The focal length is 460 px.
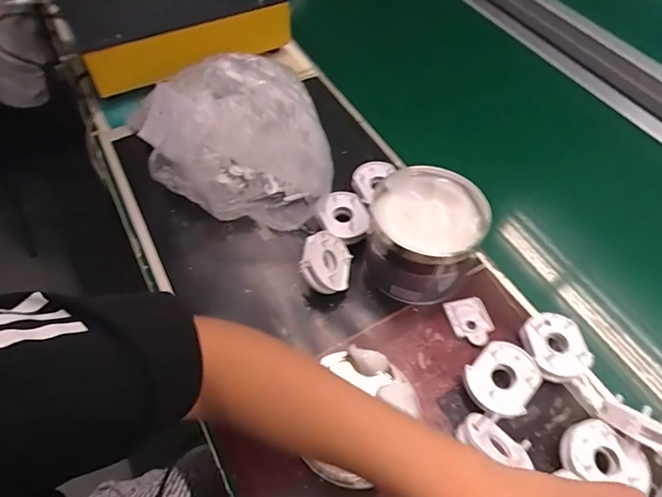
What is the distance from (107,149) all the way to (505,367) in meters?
0.634

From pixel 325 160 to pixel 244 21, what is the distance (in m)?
0.327

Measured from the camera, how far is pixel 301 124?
618 millimetres

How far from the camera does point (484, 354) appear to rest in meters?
0.478

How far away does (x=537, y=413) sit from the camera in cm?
47.8

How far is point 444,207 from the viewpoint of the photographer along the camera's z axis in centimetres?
54.5

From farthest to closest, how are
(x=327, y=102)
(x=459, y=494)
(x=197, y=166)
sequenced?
(x=327, y=102), (x=197, y=166), (x=459, y=494)

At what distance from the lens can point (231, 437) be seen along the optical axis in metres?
0.442

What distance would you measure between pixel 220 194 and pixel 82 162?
3.100 feet

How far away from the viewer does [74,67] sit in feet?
2.631

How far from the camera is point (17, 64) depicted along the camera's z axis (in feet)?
3.277

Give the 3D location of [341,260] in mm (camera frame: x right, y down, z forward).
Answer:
(13, 15, 557)

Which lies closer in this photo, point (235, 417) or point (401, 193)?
point (235, 417)

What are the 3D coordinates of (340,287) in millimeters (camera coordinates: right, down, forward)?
(11, 46, 536)

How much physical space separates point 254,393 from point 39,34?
0.975 meters

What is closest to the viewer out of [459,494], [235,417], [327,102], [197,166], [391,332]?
[459,494]

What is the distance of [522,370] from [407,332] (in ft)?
0.412

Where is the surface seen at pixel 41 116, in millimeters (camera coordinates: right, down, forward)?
(-752, -342, 1192)

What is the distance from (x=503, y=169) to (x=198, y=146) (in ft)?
3.803

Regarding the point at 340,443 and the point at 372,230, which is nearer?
the point at 340,443

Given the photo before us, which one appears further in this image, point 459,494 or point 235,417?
point 235,417

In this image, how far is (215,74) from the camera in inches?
23.83

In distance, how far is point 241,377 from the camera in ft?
1.109
